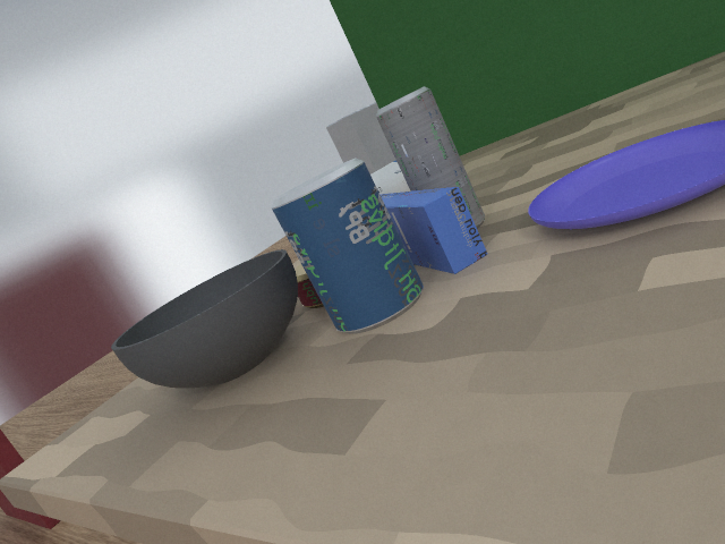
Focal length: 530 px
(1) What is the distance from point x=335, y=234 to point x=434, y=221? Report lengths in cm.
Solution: 8 cm
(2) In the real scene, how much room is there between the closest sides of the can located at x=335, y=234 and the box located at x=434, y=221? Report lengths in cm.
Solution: 2 cm
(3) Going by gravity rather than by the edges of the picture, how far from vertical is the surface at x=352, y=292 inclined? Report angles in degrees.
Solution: 0 degrees
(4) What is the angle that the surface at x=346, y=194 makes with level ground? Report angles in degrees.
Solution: 90 degrees
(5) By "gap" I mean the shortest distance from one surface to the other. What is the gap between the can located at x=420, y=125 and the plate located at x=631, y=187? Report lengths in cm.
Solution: 6 cm
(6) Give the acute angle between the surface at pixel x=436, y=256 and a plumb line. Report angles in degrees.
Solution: 0 degrees
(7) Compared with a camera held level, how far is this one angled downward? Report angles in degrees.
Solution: 14 degrees
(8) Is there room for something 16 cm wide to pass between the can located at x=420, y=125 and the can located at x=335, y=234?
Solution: nope
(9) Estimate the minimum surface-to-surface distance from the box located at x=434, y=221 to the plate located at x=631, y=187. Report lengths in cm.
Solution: 4 cm
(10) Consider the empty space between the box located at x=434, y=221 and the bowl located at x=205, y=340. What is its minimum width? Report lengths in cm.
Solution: 9 cm
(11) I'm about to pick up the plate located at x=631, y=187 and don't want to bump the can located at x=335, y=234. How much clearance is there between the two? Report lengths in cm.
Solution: 9 cm
